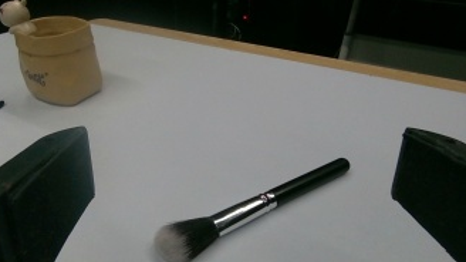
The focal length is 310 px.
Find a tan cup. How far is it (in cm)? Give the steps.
Location: (56, 50)
Edges: (22, 69), (95, 52)
Apparent span = sqrt((95 - 22)^2 + (69 - 52)^2) = 75 px
Real span: about 7.6 cm
Depth = focal length * real span / apparent span = 310 * 7.6 / 75 = 31.4 cm
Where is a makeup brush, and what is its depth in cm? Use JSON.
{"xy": [183, 237], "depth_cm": 17.1}
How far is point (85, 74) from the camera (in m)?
0.33
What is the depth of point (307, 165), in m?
0.24
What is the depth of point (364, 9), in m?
1.48
